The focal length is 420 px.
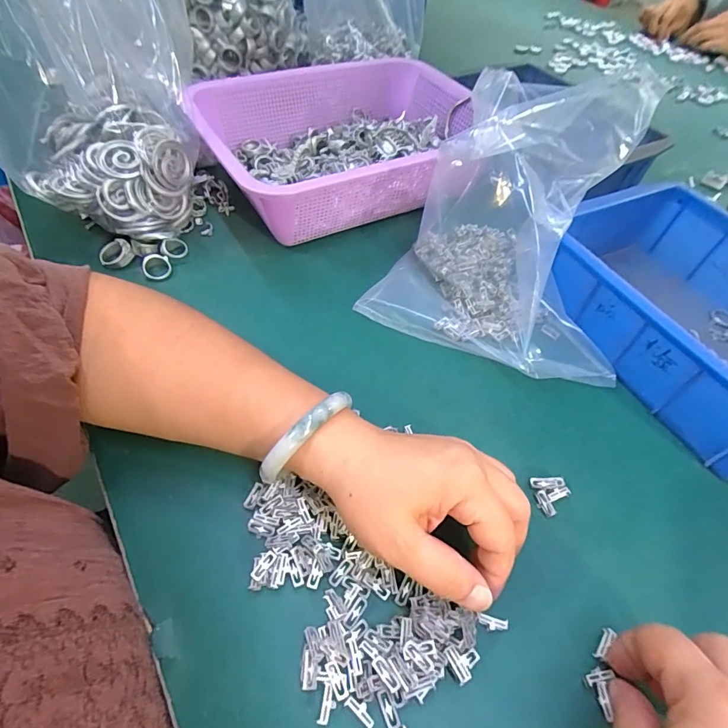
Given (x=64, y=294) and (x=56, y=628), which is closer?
(x=56, y=628)

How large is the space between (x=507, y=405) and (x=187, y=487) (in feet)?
0.766

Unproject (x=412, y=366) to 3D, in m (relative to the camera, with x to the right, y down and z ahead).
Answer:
(0.039, 0.002, 0.342)

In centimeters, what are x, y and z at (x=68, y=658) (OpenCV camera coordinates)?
(-12.3, 12.2, 17.6)

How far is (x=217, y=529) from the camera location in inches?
10.10

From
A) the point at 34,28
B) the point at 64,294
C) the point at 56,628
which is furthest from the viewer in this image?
the point at 34,28

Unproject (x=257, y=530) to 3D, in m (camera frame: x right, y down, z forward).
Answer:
(-0.064, 0.100, 0.255)

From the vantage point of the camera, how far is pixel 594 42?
82.0 cm

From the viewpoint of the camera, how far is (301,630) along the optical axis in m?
0.226

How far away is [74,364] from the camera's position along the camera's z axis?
0.225 meters

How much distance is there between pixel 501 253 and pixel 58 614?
1.274 ft

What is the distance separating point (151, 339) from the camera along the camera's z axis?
24.5 cm

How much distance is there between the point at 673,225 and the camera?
1.373ft

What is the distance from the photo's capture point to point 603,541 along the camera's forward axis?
0.268m

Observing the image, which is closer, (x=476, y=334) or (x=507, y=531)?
(x=507, y=531)

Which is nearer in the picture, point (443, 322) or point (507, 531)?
point (507, 531)

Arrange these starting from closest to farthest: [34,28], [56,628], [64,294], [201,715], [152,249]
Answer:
1. [56,628]
2. [201,715]
3. [64,294]
4. [34,28]
5. [152,249]

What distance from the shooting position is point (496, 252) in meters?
0.387

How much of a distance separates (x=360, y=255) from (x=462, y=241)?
0.097 metres

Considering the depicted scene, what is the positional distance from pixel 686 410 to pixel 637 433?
1.39 inches

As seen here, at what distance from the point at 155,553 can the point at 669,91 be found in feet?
3.163

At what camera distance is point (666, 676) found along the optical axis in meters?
0.178

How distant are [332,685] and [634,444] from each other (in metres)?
0.257
